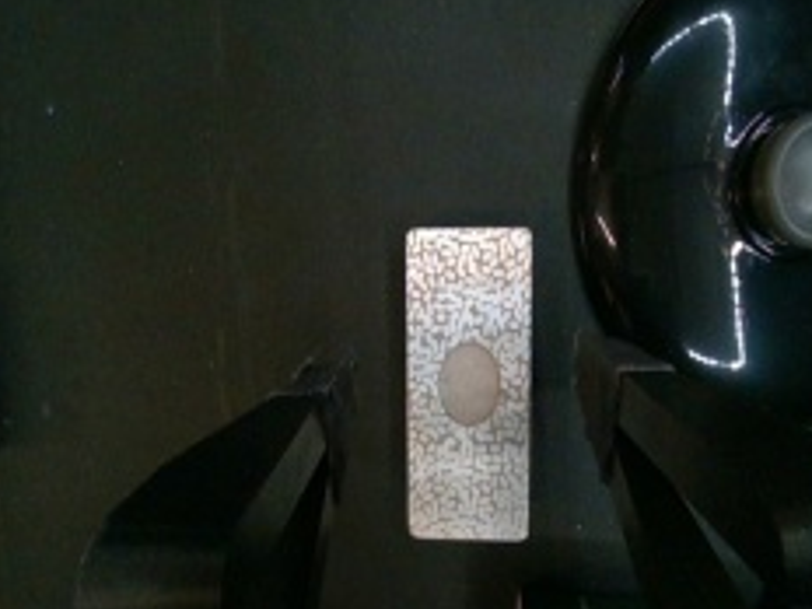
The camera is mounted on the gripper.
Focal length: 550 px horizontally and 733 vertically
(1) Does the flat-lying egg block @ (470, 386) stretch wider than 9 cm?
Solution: no
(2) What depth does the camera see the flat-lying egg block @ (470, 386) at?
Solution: 168 mm
